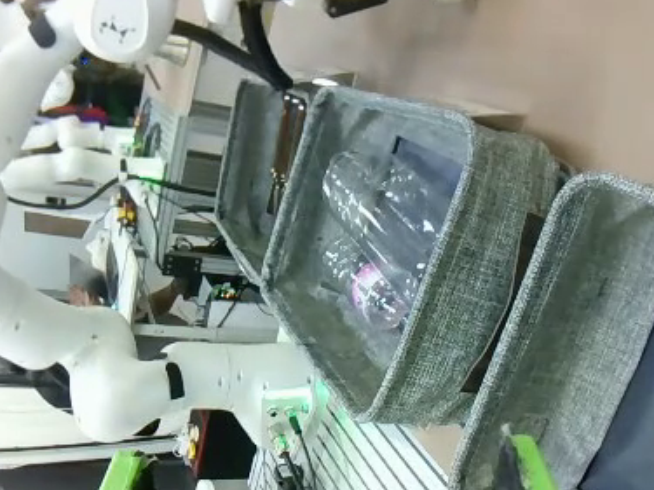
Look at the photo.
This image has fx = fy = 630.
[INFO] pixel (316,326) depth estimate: 57.9 centimeters
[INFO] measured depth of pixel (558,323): 36.0 centimeters
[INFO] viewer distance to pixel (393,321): 54.4 centimeters
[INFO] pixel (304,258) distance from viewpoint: 66.8 centimeters
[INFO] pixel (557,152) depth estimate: 43.7 centimeters
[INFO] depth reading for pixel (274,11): 102.6 centimeters
